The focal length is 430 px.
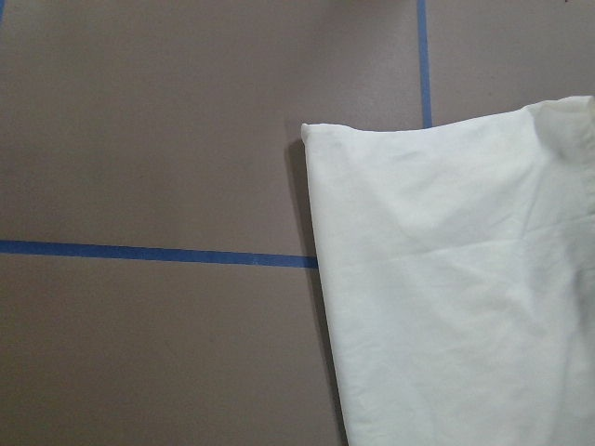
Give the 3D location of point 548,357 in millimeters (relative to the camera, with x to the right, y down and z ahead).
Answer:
(226, 119, 390)

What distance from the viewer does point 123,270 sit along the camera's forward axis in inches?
13.52

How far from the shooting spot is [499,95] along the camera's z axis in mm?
451

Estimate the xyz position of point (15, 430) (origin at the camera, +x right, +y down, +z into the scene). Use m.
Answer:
(-0.202, 0.147, 0.306)

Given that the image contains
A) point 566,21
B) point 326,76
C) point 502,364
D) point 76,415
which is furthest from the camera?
point 566,21

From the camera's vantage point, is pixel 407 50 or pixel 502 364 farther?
pixel 407 50

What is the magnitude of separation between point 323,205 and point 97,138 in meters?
0.200

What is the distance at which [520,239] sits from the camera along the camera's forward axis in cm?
41.2

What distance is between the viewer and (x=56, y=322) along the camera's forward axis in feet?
1.071

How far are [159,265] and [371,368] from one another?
0.194 m

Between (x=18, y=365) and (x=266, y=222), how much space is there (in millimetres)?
215

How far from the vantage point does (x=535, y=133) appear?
447mm

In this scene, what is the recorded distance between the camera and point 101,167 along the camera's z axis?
1.173 ft

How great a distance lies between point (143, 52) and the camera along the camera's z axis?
386 millimetres

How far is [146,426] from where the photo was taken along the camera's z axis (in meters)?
0.323

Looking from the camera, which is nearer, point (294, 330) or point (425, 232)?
point (294, 330)

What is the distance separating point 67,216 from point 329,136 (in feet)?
0.764

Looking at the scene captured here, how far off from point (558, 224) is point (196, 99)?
1.201 feet

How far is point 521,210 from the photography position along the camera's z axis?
0.419 metres

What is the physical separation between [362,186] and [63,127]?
10.23 inches

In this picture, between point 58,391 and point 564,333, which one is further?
point 564,333

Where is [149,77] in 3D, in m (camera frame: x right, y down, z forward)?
(-0.131, -0.131, 0.382)

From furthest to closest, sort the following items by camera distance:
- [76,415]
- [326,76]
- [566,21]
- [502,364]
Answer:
1. [566,21]
2. [326,76]
3. [502,364]
4. [76,415]
